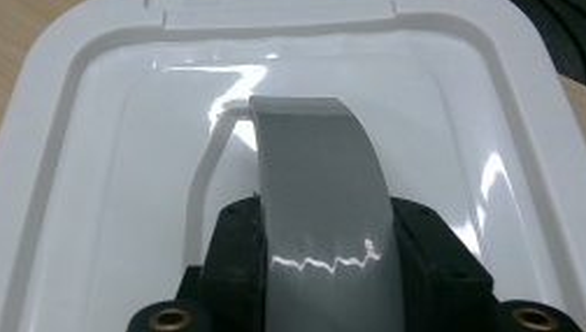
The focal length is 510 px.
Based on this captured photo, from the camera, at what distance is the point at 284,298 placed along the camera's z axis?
0.271 feet

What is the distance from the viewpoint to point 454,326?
0.075 metres

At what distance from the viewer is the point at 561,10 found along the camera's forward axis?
1363 mm

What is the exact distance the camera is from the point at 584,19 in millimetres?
1342

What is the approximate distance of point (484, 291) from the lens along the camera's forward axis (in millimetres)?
75

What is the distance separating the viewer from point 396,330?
8.3 cm

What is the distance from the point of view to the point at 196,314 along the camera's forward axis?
71mm

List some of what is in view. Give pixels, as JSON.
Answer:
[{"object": "white lid", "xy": [80, 217]}]

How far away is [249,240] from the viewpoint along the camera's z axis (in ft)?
0.289
